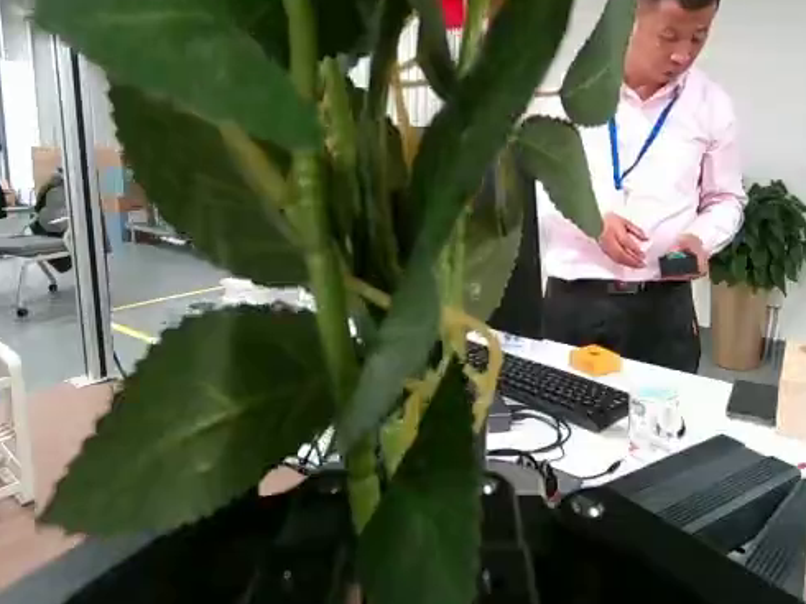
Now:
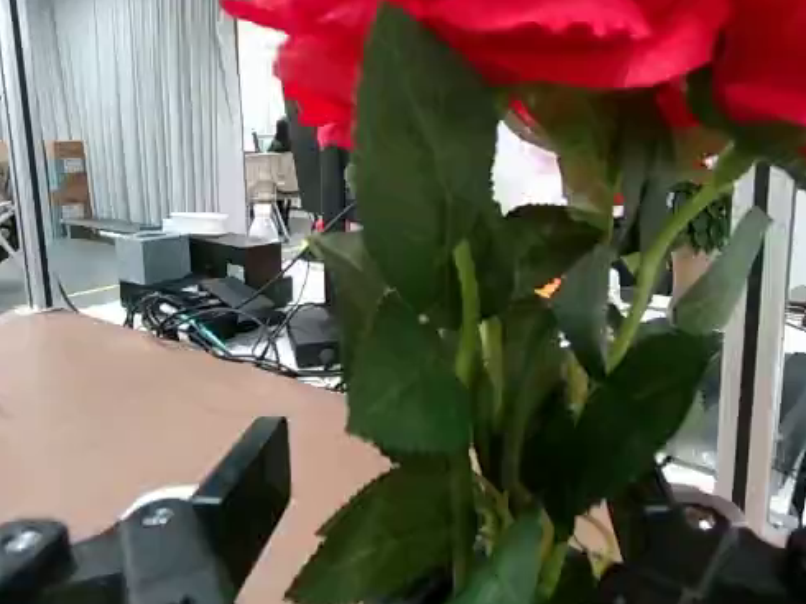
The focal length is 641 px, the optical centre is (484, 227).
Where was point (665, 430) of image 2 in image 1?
moved
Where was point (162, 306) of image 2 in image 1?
hidden
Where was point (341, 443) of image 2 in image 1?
hidden
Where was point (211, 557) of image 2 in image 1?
on the gripper
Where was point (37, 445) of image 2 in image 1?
hidden
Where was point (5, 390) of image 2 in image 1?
hidden
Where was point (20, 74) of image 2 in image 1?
[81, 151]
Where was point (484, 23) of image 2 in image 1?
out of view
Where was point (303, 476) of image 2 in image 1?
out of view
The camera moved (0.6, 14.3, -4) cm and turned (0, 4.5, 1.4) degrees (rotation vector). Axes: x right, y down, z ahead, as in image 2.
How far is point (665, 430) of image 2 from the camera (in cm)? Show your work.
Same point in image 1: it moved, so can't triangulate
Depth by eye: about 11.1 cm
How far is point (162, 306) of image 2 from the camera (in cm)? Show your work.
Same point in image 1: hidden, so can't triangulate
Depth by eye: about 106.0 cm
